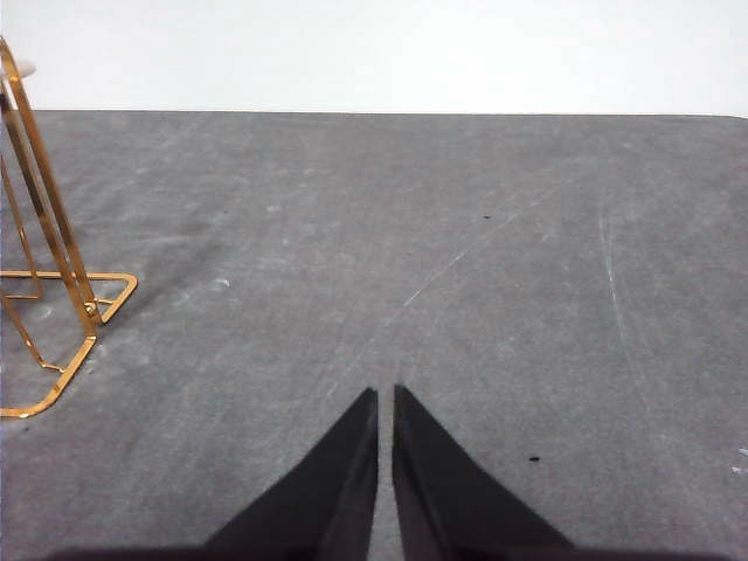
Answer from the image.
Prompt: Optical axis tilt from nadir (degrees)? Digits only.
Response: 56

